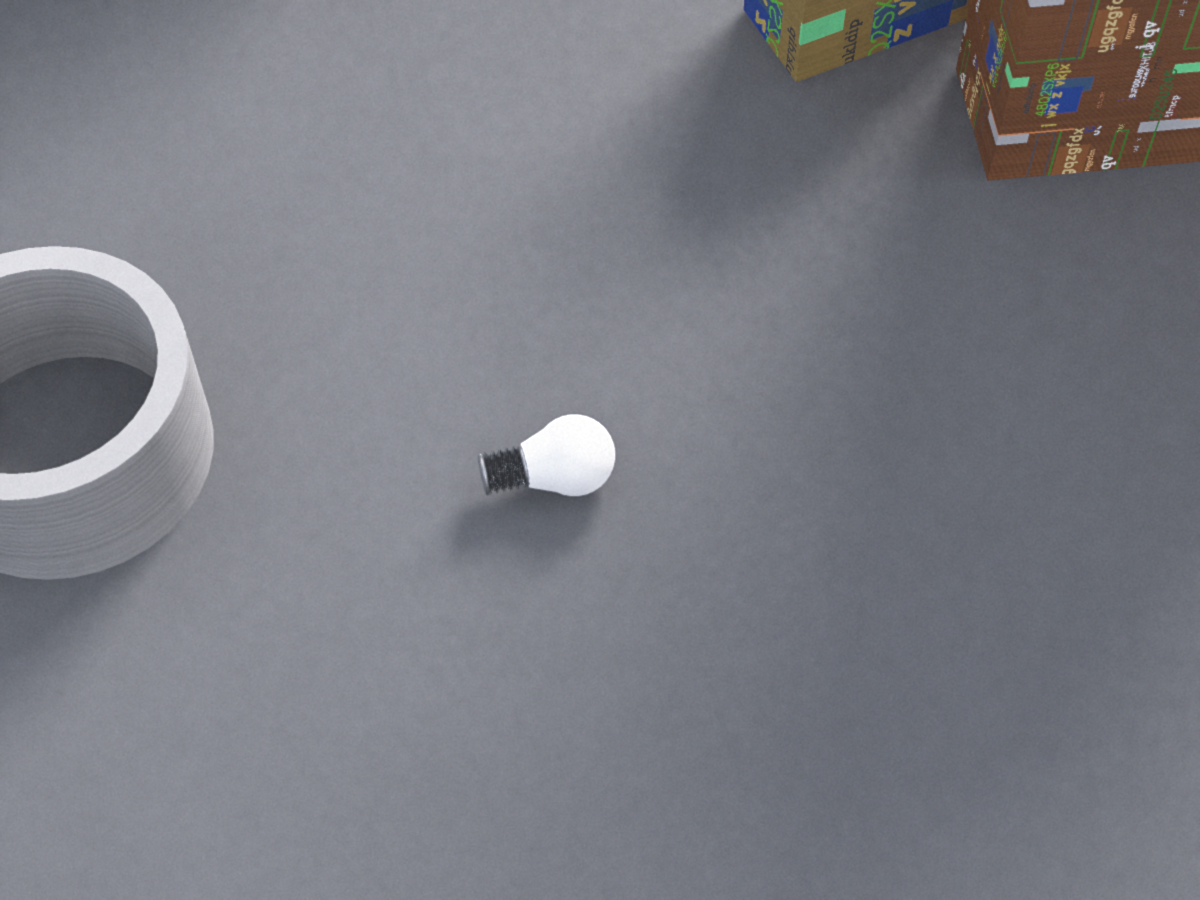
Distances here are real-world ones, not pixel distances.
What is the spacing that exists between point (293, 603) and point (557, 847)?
11.5 cm

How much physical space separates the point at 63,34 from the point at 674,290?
0.257m

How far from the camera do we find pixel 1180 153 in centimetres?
70.1

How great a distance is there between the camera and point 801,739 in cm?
58.8

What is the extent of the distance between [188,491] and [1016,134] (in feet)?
0.999

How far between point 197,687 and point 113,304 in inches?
5.01

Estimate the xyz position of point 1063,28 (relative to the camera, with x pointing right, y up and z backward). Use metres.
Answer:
(0.150, 0.136, -0.640)

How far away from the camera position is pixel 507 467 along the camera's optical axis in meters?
0.620

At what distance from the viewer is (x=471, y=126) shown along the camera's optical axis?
28.25 inches

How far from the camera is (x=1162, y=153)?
70.0cm

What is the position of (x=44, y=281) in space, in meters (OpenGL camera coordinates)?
(-0.176, 0.053, -0.628)

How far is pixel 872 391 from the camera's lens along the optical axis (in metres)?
0.655

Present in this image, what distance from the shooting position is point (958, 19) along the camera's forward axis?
0.742 meters

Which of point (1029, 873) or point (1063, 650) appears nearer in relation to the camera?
point (1029, 873)

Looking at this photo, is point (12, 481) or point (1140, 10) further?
point (1140, 10)

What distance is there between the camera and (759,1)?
730mm

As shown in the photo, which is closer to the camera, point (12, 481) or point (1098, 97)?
point (12, 481)
